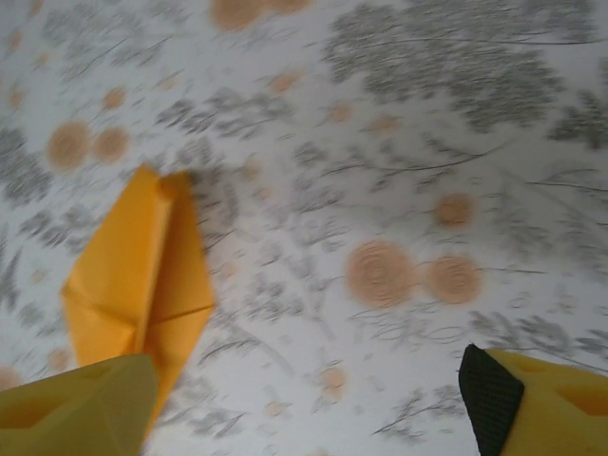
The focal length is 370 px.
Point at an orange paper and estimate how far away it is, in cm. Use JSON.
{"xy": [138, 292], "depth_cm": 23.0}
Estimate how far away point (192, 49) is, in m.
0.275
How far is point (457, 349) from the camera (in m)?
0.200
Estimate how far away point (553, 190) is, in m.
0.199
